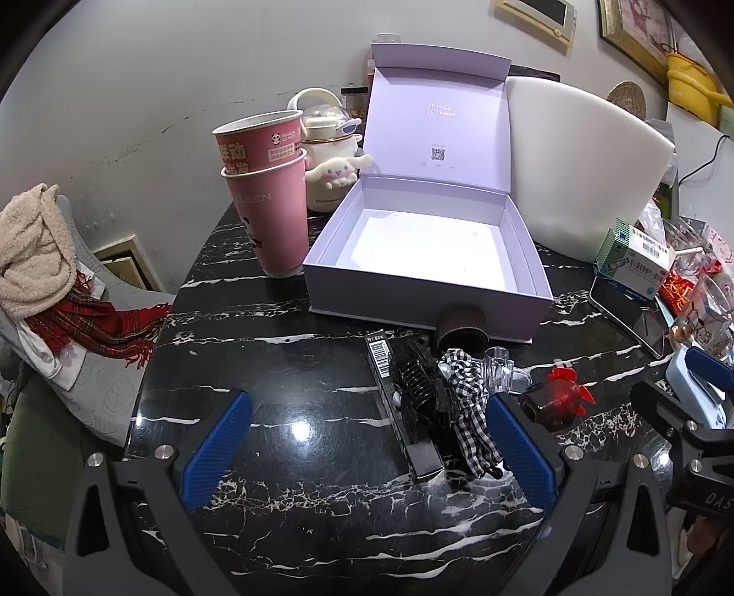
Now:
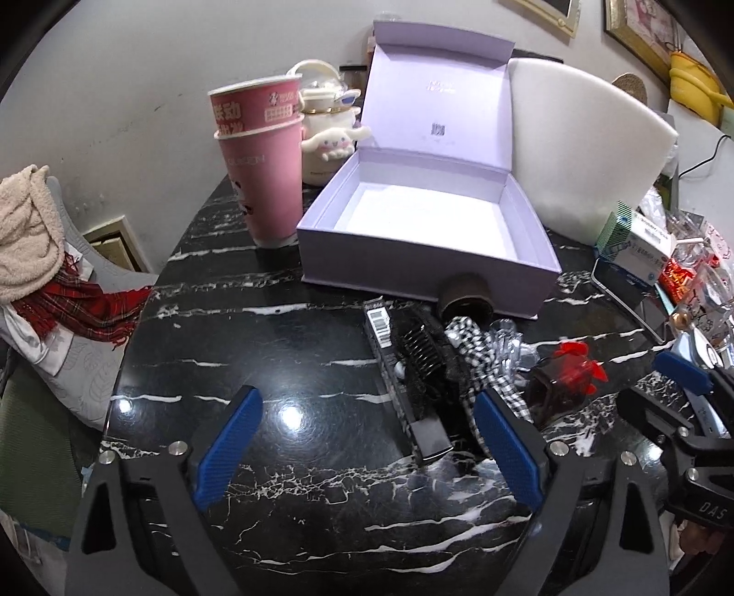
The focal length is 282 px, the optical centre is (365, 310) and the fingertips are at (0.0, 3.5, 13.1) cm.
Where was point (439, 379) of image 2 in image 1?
[431, 408]
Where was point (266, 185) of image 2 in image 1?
[273, 221]
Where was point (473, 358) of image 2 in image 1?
[463, 389]
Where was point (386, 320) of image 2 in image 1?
[385, 352]
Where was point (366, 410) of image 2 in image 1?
[368, 433]
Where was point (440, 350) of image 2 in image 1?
[432, 382]
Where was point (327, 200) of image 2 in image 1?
[331, 234]
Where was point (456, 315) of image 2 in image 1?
[450, 346]
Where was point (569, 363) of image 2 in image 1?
[559, 387]
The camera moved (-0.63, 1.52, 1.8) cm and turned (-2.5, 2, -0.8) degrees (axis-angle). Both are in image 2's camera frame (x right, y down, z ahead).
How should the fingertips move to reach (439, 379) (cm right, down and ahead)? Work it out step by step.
Match in image 1: (431, 408)
Lens distortion: small
Corrected for the turn = (431, 408) rotated by (2.5, -2, 0.8) degrees = (419, 395)
Disparity in x = 419 - 439 = -20 px
Pixels from centre = 419 - 365 = 54 px
Depth = (focal length * move right - pixels from centre * move ahead) / disparity = (282 * (-0.63) - 54 * 1.8) / (-20) = (-177.66 - 97.2) / (-20) = -274.86 / (-20) = 13.7 cm
Right of the camera ~ 3.8 cm
Down from the camera ~ 3.5 cm
Offset = (right, down, depth) - fingertips = (3.8, 3.5, 13.7) - (0.0, 3.5, 13.1) = (3.8, 0.0, 0.6) cm
Would closing now pinch that exact spot? maybe
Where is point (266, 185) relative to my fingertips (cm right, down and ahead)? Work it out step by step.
Match in image 1: (273, 221)
Lens distortion: too large to triangulate
Estimated depth ~ 22.8 cm
Right of the camera ~ -9.0 cm
Down from the camera ~ -11.4 cm
Offset = (right, down, depth) - fingertips = (-9.0, -11.4, 22.8) - (0.0, 3.5, 13.1) = (-9.0, -14.9, 9.7) cm
Would closing now pinch that exact spot? no
